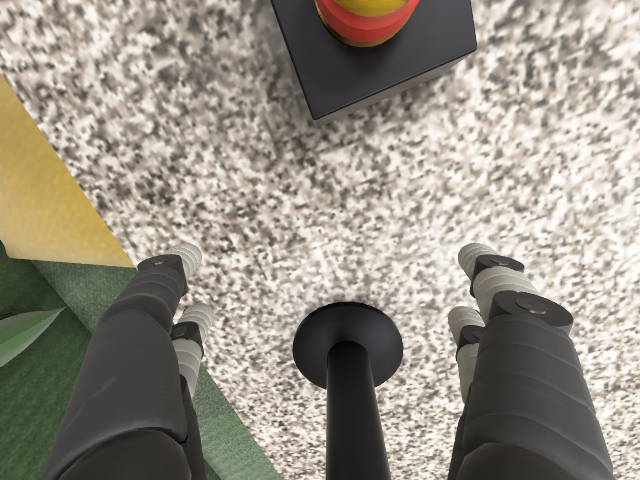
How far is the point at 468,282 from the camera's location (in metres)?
0.241

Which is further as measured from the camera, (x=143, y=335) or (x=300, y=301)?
(x=300, y=301)

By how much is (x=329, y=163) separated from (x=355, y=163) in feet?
0.072

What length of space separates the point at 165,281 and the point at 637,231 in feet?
1.189

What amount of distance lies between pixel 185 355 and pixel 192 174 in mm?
164

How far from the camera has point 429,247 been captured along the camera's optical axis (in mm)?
231

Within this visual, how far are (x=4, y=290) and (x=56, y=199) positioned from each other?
1.158 feet

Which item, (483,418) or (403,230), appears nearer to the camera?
(483,418)

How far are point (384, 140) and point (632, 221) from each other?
0.231 m

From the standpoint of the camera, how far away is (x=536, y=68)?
0.180 m

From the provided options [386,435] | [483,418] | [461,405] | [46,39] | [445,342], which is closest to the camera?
[483,418]

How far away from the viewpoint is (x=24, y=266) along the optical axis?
0.629m

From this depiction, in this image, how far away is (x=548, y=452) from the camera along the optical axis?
0.036m

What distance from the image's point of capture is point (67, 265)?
0.644 meters

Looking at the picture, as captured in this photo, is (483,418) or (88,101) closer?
(483,418)

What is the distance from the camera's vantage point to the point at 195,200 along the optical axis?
8.80 inches

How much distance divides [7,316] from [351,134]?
87.4 centimetres

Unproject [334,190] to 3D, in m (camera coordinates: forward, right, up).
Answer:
(0.216, 0.013, 0.043)

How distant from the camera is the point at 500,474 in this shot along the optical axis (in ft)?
0.111

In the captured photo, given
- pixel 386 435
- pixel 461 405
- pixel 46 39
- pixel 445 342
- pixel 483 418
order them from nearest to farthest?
pixel 483 418 → pixel 46 39 → pixel 445 342 → pixel 461 405 → pixel 386 435

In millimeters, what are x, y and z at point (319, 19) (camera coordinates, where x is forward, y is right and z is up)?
(135, 0, 121)

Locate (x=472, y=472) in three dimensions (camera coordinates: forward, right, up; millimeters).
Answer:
(36, 23, -34)

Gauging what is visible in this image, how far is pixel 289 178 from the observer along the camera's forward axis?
21.4cm
